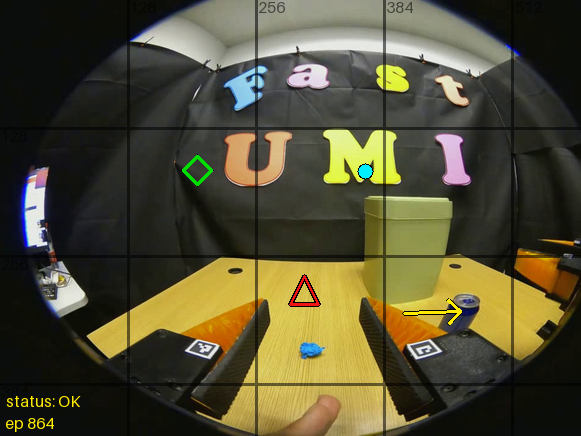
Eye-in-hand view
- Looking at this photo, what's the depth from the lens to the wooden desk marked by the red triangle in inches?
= 18.9
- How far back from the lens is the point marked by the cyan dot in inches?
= 29.0
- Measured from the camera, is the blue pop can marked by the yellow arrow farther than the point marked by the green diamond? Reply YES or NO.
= NO
